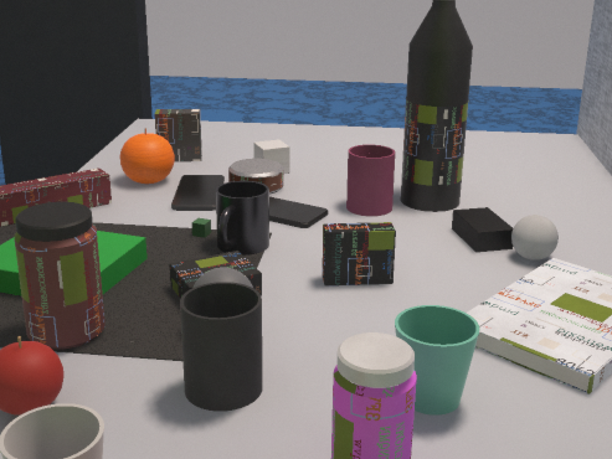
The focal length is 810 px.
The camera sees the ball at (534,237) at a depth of 39 in.
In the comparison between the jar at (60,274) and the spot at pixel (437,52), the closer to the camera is the jar at (60,274).
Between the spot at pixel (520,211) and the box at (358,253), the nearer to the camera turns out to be the box at (358,253).
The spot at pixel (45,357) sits 27 in from the camera.
